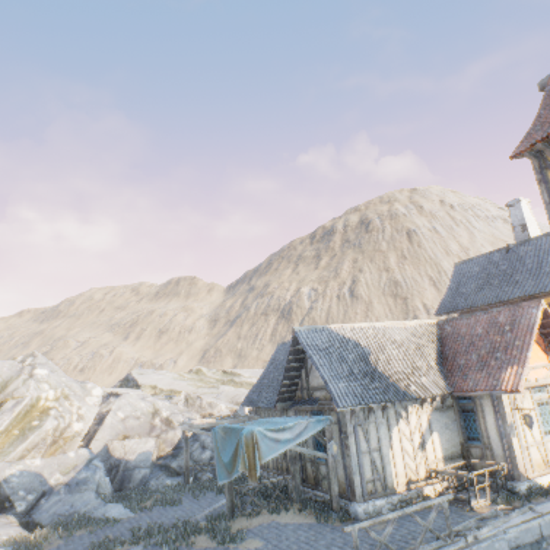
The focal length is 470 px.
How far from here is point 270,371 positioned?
83.7 ft

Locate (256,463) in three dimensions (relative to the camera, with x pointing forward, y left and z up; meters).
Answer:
(15.58, 0.56, -5.82)

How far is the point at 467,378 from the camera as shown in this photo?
60.3 feet

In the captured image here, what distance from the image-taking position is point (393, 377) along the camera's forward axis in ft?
61.1

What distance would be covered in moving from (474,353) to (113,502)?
1654 centimetres

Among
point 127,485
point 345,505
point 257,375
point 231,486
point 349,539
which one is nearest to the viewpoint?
point 349,539

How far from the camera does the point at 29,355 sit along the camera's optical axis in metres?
29.5

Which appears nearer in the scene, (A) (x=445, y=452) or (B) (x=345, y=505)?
(B) (x=345, y=505)

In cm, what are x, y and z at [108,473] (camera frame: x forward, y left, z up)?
(2559, 845, -996)

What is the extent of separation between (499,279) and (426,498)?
470 inches

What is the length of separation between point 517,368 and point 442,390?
2990mm

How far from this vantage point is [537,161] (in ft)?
41.4

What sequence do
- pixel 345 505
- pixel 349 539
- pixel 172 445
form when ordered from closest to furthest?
pixel 349 539 → pixel 345 505 → pixel 172 445

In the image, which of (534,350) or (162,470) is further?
(162,470)

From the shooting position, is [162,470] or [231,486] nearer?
[231,486]

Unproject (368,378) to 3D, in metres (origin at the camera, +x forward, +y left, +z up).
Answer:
(18.13, -3.57, -3.80)

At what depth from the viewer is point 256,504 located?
18.9 metres

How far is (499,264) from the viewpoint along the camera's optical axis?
24662 millimetres

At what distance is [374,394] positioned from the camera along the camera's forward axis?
17338 mm

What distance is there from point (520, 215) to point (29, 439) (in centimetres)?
2730

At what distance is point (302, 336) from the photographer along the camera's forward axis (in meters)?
19.0

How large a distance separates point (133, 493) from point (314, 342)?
1178cm

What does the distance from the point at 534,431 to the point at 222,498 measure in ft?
42.1
